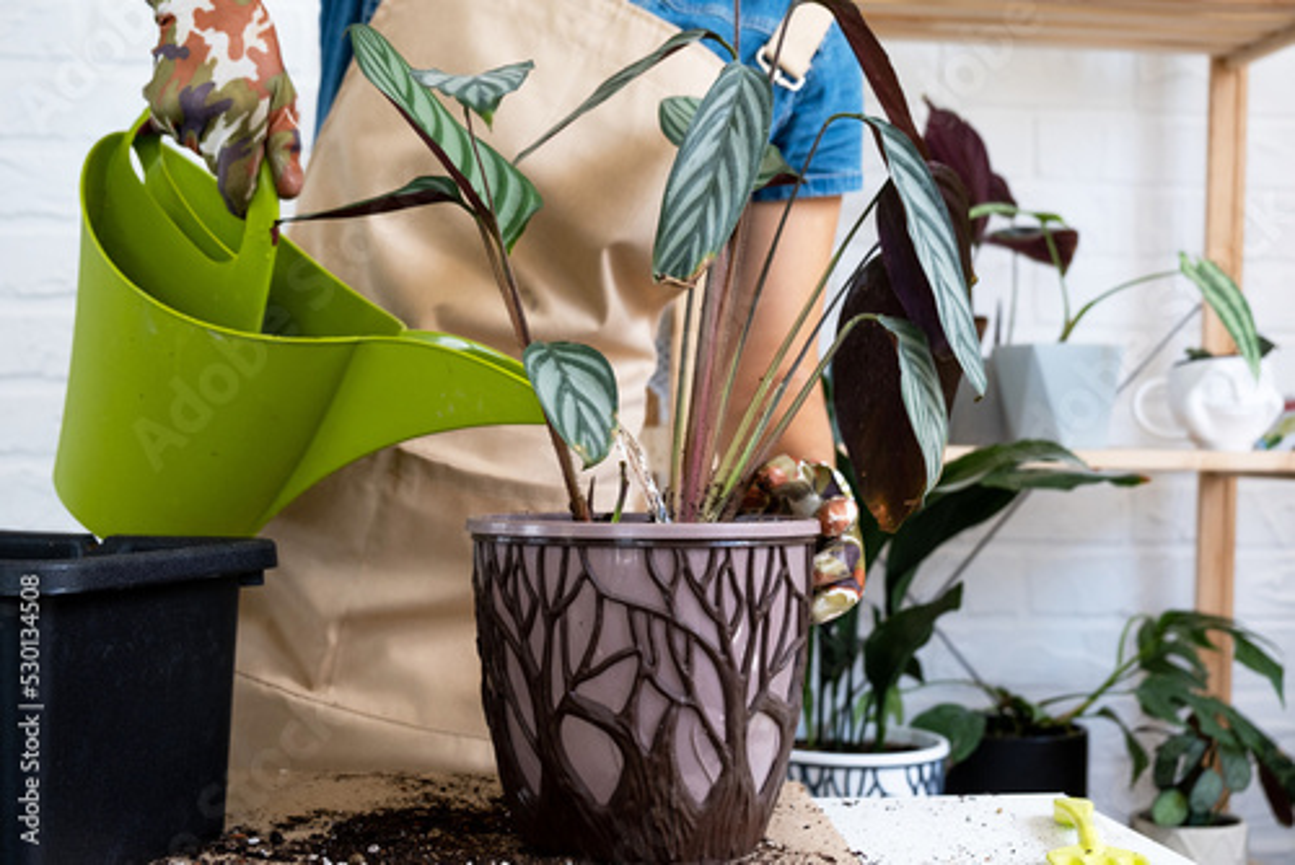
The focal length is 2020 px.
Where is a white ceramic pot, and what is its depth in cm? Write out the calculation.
Pixel: (876, 767)
Opposite edges: (788, 775), (946, 760)
Size in the image = √((946 - 788)² + (775 - 760)²) = 159 px
True size ≈ 13.9 cm
Distance = focal length · true size / size in the image = 2020 · 13.9 / 159 = 176.6 cm
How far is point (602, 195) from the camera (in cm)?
121.3
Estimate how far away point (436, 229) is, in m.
1.227
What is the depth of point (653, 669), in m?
1.019
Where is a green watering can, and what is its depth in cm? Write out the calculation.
Pixel: (236, 361)
Opposite edges: (81, 309), (542, 418)
Size in the image = √((542 - 81)² + (418 - 309)²) = 474 px
True size ≈ 25.9 cm
Distance = focal length · true size / size in the image = 2020 · 25.9 / 474 = 110.4 cm
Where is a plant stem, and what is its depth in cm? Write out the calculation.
Pixel: (521, 327)
Opposite edges: (464, 110), (584, 519)
Size in the image = √((584 - 464)² + (519 - 110)²) = 426 px
True size ≈ 24.2 cm
Distance = focal length · true size / size in the image = 2020 · 24.2 / 426 = 114.8 cm
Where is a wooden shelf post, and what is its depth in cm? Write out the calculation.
Pixel: (1218, 343)
Opposite edges: (1218, 695), (1228, 63)
Size in the image = √((1228 - 1218)² + (695 - 63)²) = 632 px
True size ≈ 66.8 cm
Distance = focal length · true size / size in the image = 2020 · 66.8 / 632 = 213.5 cm
